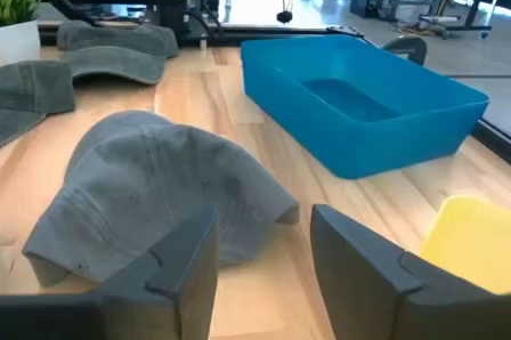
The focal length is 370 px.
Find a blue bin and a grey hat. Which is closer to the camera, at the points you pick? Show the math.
Blue bin: at (334, 80), depth: about 58.1 cm
Grey hat: at (154, 169), depth: about 26.5 cm
Comparison: 26.5 < 58.1
Closer: grey hat
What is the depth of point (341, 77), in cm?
57.9
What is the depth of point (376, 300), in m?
0.07
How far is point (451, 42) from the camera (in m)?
3.67
